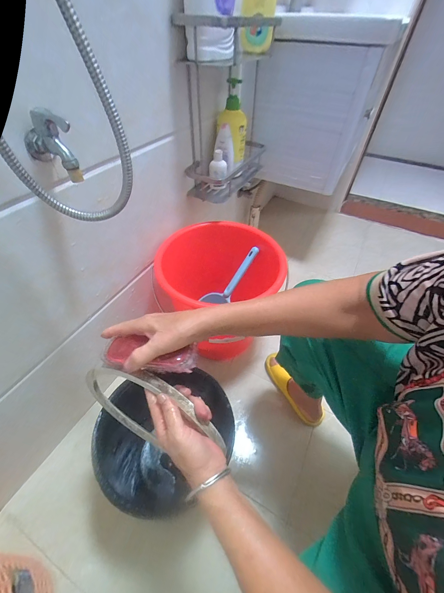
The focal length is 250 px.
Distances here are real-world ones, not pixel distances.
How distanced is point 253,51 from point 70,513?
133.5 centimetres

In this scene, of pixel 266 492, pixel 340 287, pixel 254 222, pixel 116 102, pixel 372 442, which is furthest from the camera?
pixel 254 222

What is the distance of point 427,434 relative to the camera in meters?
0.219

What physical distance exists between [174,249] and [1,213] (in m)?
0.475

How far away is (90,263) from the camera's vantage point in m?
0.563

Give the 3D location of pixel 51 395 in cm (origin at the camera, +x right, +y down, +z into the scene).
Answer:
(-41.2, 23.8, 60.7)

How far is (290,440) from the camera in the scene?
2.369ft

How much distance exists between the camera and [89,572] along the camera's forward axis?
0.509 metres

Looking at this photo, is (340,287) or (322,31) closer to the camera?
(340,287)

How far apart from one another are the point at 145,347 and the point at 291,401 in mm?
590

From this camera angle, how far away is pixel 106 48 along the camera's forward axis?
48.8cm

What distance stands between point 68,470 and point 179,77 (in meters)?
1.005

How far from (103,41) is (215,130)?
37.1cm

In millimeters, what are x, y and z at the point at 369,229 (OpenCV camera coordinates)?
(865, -391, 1475)

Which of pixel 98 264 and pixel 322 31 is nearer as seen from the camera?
pixel 98 264

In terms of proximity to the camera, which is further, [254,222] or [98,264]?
[254,222]

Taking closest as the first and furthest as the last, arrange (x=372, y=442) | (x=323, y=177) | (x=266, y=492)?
(x=372, y=442)
(x=266, y=492)
(x=323, y=177)

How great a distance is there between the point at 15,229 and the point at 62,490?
62.1 centimetres

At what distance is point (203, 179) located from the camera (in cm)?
73.3

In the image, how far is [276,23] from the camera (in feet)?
2.410

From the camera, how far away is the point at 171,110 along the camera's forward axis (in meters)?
0.618

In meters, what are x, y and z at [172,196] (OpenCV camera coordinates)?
(-0.150, -0.299, 0.756)

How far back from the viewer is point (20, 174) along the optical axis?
1.115 ft
